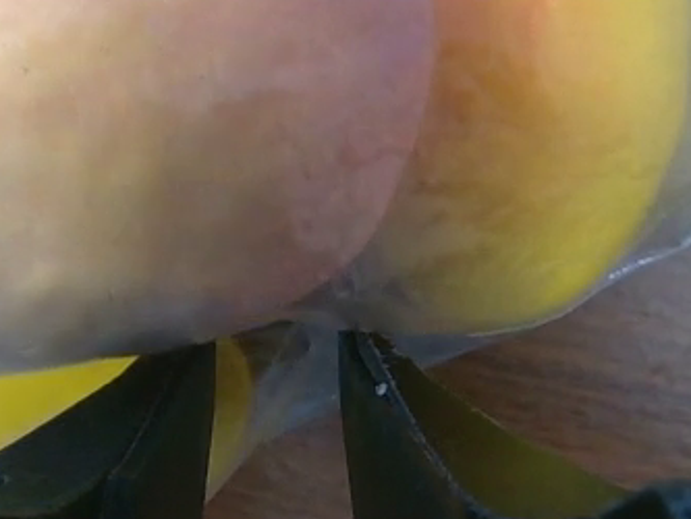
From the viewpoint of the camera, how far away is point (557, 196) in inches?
4.06

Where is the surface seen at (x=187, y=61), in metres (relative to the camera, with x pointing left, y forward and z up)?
(0.014, 0.073, 0.018)

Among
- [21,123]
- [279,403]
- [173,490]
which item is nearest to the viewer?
[21,123]

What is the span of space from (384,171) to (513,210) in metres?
0.02

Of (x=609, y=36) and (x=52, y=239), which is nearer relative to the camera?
(x=52, y=239)

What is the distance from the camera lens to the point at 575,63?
0.10 metres

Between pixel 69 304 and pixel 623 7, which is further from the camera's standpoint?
pixel 623 7

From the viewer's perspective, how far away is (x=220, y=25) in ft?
0.24

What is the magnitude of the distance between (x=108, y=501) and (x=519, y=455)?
41 mm

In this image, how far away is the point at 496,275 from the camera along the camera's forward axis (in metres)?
0.11

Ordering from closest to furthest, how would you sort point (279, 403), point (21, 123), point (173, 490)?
point (21, 123), point (173, 490), point (279, 403)

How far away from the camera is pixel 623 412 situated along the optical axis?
0.18 m

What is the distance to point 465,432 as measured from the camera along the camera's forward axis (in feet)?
0.30

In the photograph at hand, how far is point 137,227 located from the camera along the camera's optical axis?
0.08m

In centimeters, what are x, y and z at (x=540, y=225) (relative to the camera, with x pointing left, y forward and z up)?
(-2.4, 10.5, 0.4)

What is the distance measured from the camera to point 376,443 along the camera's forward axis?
0.288 feet

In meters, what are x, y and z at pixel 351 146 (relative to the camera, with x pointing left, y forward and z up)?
(-0.001, 0.086, 0.012)

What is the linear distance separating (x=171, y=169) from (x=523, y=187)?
46 millimetres

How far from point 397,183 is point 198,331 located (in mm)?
29

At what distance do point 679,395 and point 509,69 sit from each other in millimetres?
106

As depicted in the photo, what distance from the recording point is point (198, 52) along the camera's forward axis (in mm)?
73

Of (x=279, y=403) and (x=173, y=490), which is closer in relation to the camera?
(x=173, y=490)

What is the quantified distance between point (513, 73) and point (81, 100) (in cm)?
4.9
